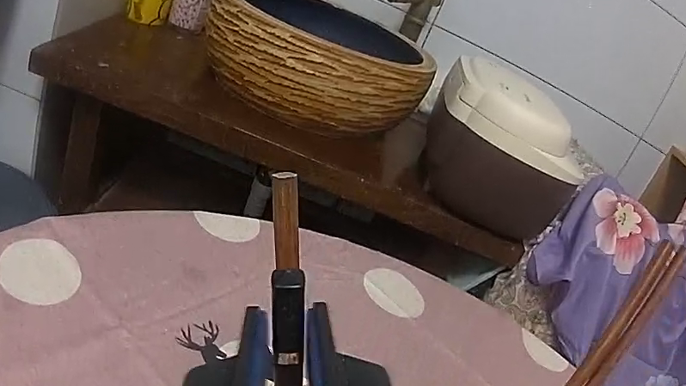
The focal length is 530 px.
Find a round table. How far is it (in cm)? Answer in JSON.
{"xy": [114, 323], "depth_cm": 36.4}
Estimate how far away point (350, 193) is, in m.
0.726
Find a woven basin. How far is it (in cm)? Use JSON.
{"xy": [321, 65], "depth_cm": 69.0}
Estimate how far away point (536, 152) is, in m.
0.633
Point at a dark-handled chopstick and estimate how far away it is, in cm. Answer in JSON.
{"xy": [286, 297], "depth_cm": 12.0}
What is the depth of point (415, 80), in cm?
75.1
